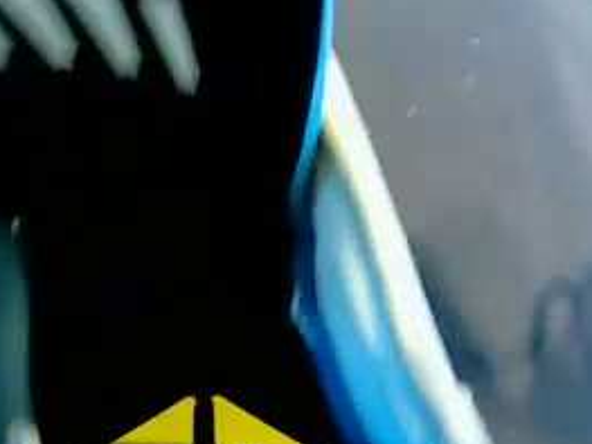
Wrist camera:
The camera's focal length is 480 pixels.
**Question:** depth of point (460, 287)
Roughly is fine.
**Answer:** 16cm

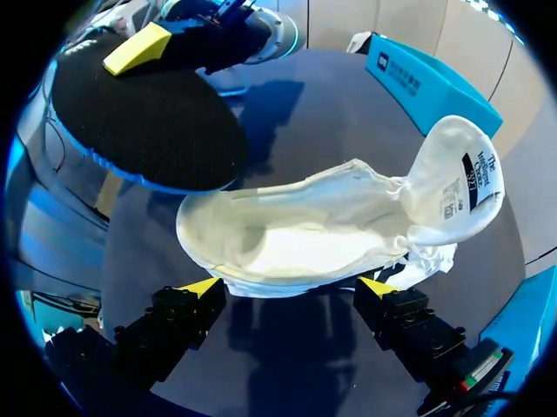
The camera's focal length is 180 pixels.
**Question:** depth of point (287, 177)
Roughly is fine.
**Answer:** 24cm

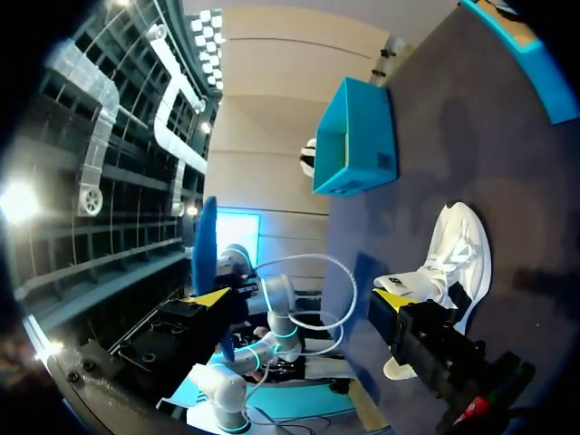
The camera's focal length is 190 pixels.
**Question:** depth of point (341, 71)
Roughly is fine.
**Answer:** 160cm

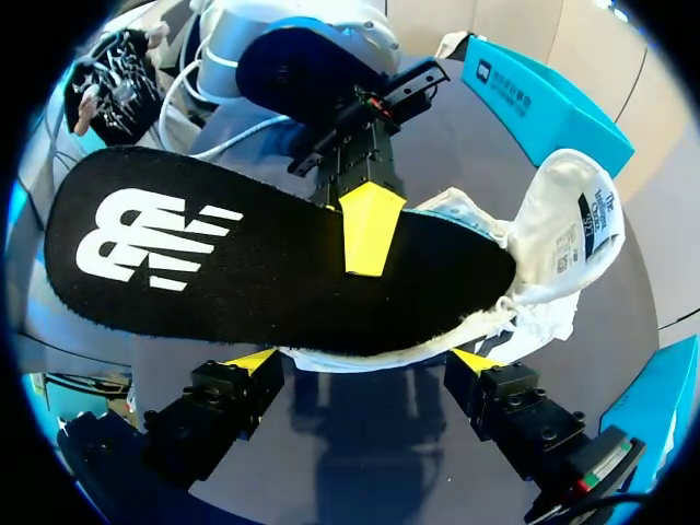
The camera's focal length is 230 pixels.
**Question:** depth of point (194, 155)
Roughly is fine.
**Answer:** 31cm

